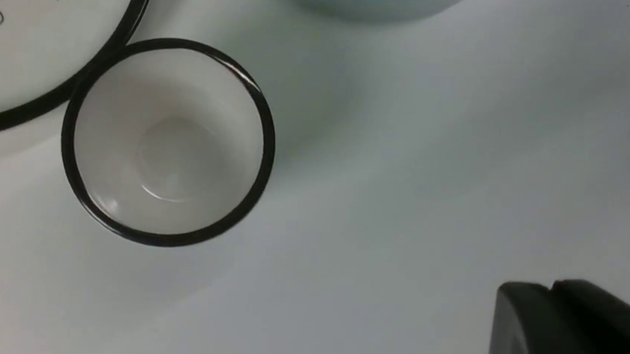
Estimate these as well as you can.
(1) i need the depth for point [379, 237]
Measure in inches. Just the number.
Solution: 13.1
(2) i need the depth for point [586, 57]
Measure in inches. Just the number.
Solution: 14.3
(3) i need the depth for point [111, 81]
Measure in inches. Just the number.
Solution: 9.8
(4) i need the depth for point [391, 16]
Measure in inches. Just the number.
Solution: 13.5
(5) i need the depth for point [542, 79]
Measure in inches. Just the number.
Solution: 14.0
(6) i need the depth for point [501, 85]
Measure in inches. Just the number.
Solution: 13.9
